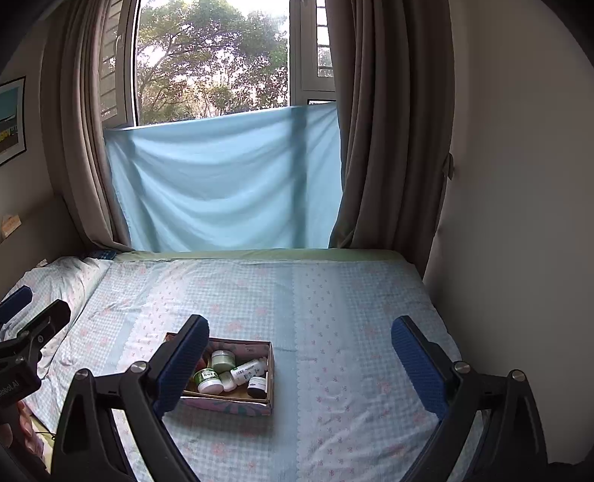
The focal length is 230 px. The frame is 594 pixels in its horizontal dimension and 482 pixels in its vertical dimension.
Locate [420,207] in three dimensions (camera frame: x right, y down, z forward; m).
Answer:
(0.563, -0.158, 0.949)

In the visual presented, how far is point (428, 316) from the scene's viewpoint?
0.70 m

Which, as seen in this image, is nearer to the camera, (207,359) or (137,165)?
(207,359)

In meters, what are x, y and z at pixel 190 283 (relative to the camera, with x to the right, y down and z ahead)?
(-0.434, 0.170, 0.863)

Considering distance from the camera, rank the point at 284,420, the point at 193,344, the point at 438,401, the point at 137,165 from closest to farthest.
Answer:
the point at 438,401 → the point at 193,344 → the point at 284,420 → the point at 137,165

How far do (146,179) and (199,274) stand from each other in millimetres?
670

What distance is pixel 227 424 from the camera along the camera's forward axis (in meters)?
0.42

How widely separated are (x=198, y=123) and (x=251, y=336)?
96.6 centimetres

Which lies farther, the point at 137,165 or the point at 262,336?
the point at 137,165

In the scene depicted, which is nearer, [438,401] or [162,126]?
[438,401]

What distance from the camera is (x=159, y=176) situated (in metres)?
1.06

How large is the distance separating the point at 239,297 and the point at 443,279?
0.88m

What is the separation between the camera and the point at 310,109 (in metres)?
0.93

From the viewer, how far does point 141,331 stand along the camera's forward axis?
0.65 m

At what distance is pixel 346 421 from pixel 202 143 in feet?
4.01

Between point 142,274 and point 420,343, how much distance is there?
3.702 ft

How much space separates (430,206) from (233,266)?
2.921 feet

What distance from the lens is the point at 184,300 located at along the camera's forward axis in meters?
0.79

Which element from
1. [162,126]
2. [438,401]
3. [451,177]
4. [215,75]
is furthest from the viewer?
[162,126]

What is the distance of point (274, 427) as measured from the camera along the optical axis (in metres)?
0.43

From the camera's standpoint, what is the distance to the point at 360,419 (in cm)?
43.8

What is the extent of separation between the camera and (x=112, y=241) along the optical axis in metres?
0.99

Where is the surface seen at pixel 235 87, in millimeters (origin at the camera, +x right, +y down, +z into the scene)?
(-290, -734, 898)
